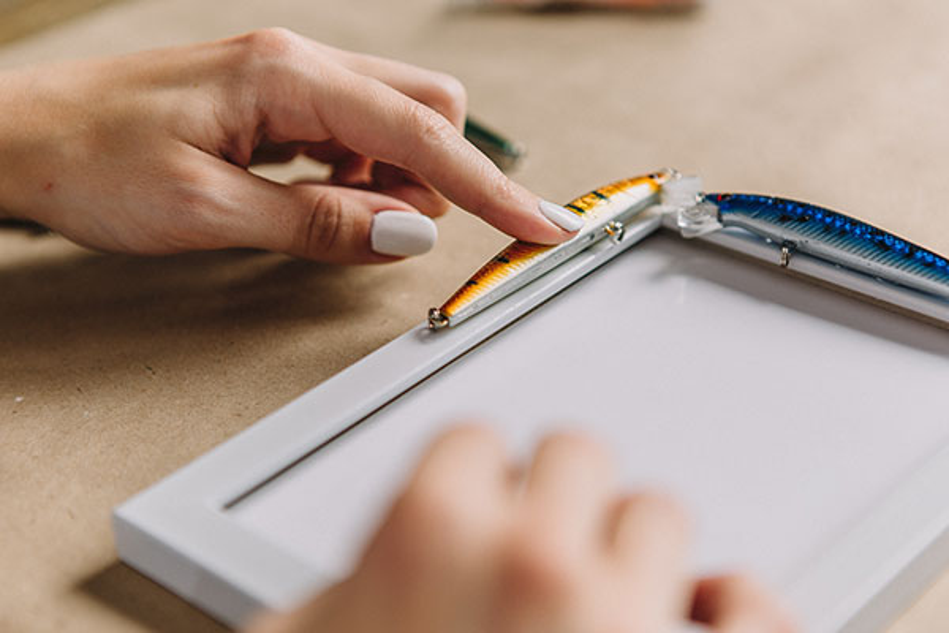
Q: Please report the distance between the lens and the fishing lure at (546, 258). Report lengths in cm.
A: The picture puts the fishing lure at (546, 258) at a depth of 49.0 cm.
